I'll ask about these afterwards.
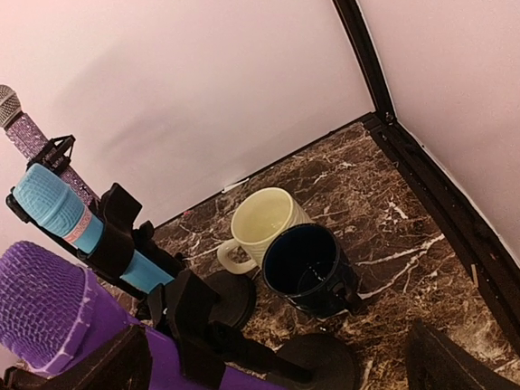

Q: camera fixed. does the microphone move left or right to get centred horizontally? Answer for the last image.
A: right
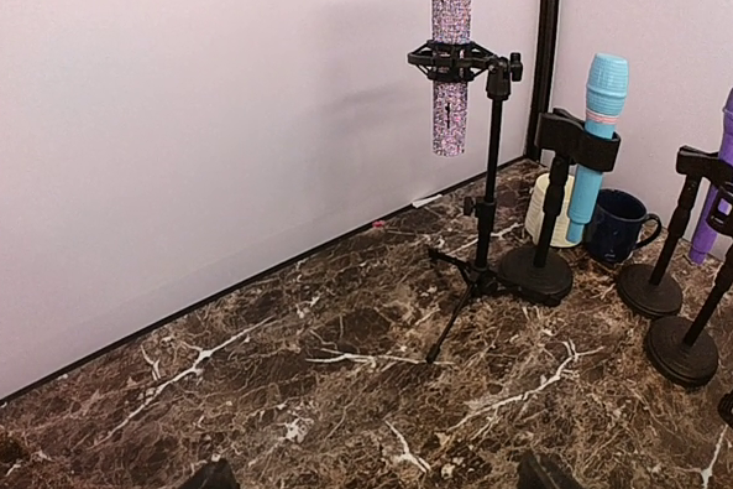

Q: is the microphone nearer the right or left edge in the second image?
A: right
